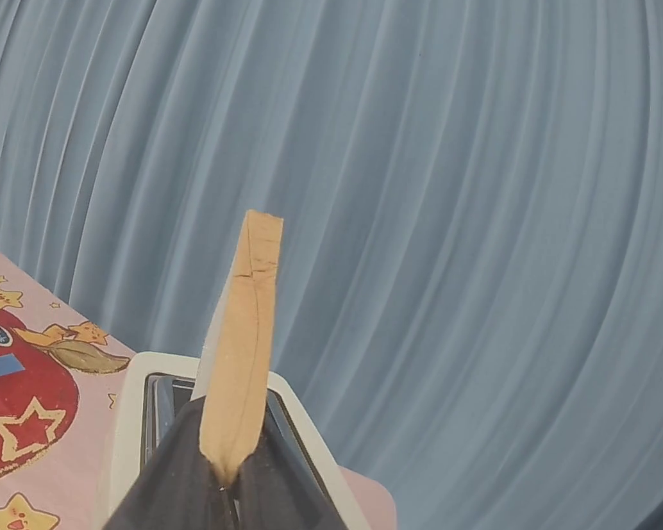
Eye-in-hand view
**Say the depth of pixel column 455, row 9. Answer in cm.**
About 77.4 cm.

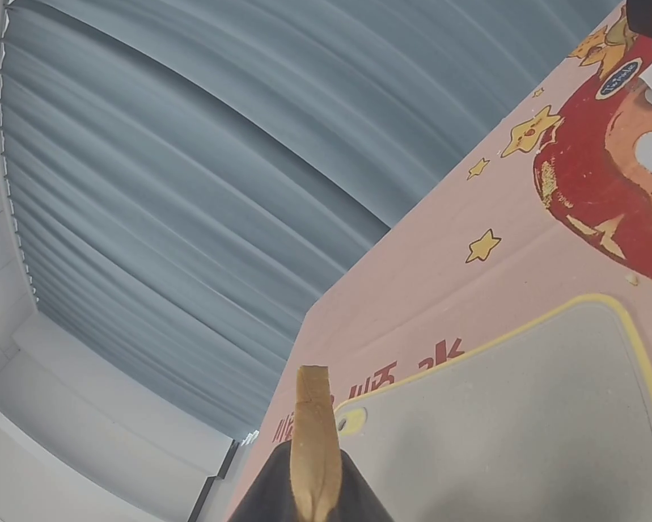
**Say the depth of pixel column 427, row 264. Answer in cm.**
About 31.6 cm.

